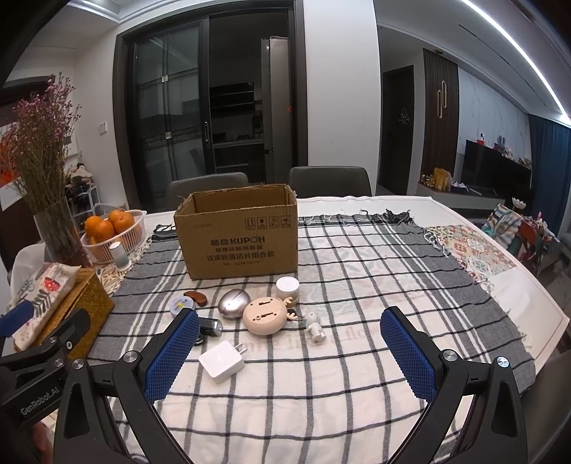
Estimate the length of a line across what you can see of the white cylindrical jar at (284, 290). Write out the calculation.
Actual size: about 3.9 cm
Edges: (276, 290), (299, 290)
Size in pixels = 299 - 276 = 23 px
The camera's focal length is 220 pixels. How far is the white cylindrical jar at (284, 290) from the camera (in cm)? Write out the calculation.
Distance = focal length * actual size / size in pixels = 220 * 3.9 / 23 = 37.3 cm
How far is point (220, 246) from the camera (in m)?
0.402
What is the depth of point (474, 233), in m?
0.595
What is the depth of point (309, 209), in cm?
75.3
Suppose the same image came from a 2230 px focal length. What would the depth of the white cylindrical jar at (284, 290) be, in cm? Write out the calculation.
Distance = focal length * actual size / size in pixels = 2230 * 3.9 / 23 = 378.1 cm
